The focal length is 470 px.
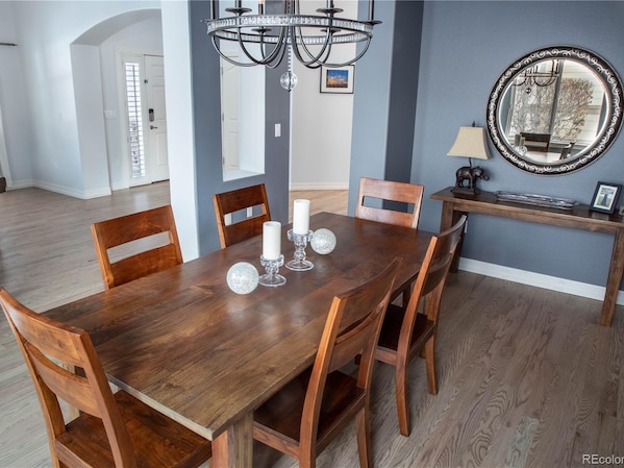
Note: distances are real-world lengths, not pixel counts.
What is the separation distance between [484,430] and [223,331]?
137 centimetres

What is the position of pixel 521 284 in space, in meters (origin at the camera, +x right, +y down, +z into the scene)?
(1.71, 0.41, 3.83)

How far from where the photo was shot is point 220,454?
4.17ft

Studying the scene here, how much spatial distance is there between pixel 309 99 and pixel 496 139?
12.3 ft

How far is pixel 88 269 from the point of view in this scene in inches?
154

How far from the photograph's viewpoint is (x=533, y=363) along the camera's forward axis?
2.67 metres

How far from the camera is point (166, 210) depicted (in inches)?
83.3

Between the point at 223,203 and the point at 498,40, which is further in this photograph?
the point at 498,40

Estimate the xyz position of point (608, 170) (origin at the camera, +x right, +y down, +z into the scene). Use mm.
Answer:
(2141, -458, 3385)

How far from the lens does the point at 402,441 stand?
81.0 inches

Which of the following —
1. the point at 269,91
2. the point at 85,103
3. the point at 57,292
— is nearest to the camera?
the point at 57,292

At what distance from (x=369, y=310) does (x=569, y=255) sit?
2.90m

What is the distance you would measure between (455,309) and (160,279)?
2.21 m

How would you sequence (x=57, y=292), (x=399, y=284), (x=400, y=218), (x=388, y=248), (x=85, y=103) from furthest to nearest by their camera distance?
(x=85, y=103)
(x=57, y=292)
(x=400, y=218)
(x=388, y=248)
(x=399, y=284)

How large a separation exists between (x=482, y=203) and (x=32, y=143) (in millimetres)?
6342

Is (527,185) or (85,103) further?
(85,103)

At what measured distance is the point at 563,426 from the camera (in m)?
2.17

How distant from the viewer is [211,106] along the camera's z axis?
3.76 metres

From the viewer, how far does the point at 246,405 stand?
3.75 ft

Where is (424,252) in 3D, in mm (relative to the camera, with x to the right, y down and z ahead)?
(536, 89, 2243)

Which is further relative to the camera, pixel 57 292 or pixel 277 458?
pixel 57 292

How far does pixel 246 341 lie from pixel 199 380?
0.22 meters

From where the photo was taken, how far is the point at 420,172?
164 inches
